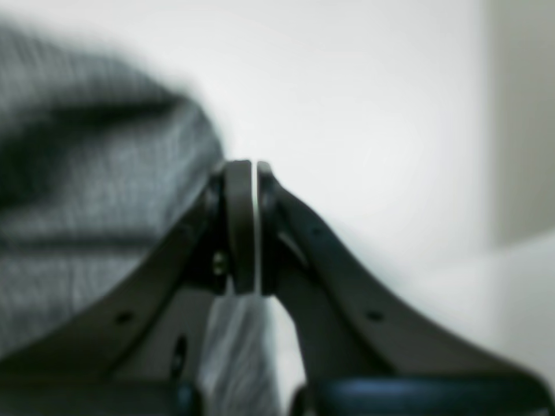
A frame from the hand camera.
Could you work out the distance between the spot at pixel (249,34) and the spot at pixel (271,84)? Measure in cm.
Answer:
3.3 centimeters.
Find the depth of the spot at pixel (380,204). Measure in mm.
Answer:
150 millimeters.
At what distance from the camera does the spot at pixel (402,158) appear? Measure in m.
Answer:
0.155 meters.
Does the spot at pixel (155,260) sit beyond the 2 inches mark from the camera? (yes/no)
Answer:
Yes.
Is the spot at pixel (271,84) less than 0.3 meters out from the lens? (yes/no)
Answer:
Yes.
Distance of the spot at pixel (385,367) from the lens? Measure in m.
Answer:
0.049 meters.
